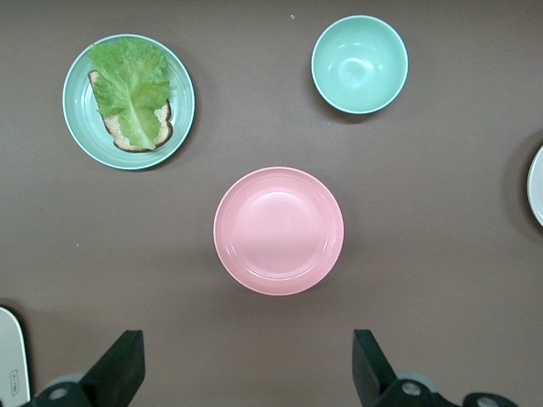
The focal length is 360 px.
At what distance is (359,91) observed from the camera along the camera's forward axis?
53.4 centimetres

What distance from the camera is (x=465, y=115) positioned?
0.545 m

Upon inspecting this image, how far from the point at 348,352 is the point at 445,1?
0.568 meters

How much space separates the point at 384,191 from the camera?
21.90 inches

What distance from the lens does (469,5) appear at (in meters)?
0.532

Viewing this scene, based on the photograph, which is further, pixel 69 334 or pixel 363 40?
pixel 69 334

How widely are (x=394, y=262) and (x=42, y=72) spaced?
2.068 ft

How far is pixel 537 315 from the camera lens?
0.565 m

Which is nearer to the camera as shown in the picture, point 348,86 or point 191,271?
point 348,86

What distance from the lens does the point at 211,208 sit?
564mm

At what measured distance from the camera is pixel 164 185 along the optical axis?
0.562m

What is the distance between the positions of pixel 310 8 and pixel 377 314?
489 mm

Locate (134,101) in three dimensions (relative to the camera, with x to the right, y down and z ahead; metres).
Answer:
(-0.199, -0.149, 0.514)

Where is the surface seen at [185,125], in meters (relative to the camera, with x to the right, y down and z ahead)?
(-0.132, -0.119, 0.541)

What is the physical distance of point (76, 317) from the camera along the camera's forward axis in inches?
22.82

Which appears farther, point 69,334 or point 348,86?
point 69,334

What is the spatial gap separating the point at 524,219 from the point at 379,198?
231 millimetres

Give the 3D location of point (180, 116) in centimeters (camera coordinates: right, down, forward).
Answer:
(-14.0, -13.4, 54.5)

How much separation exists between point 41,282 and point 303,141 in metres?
0.484

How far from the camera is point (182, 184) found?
1.842ft

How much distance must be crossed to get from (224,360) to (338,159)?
0.376 meters
